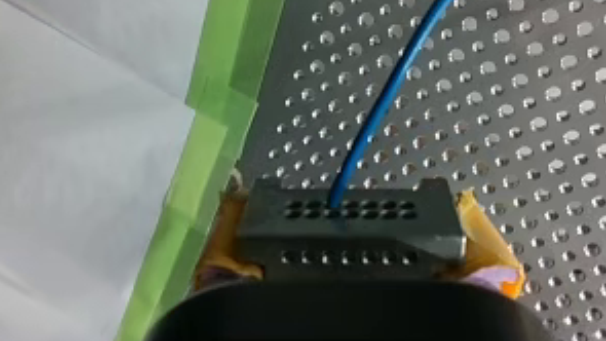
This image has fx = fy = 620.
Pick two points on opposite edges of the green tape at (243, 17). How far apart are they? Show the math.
Real size ≈ 4.8 cm
Edge pixels: (187, 98), (251, 116)
Apparent size = √((251 − 187)² + (116 − 98)²) = 66 px
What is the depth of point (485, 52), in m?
0.366
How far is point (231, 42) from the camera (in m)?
0.412
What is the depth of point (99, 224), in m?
0.495
